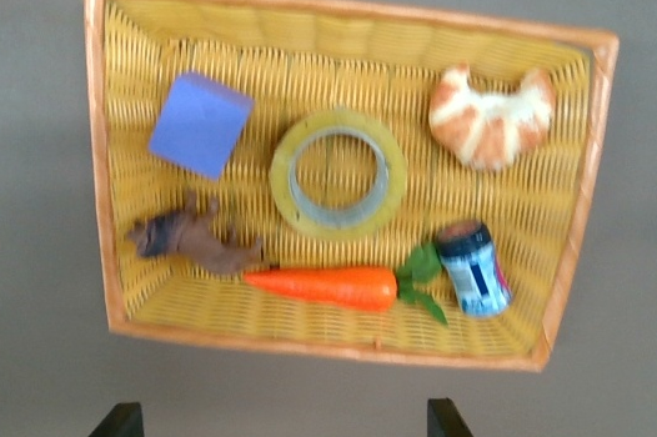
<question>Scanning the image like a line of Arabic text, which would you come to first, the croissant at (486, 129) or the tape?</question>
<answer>the croissant</answer>
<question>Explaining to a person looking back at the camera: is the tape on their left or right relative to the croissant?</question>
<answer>right</answer>
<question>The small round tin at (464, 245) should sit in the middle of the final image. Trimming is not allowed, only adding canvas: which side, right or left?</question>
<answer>right</answer>
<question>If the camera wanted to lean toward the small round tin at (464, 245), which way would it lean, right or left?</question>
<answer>right</answer>
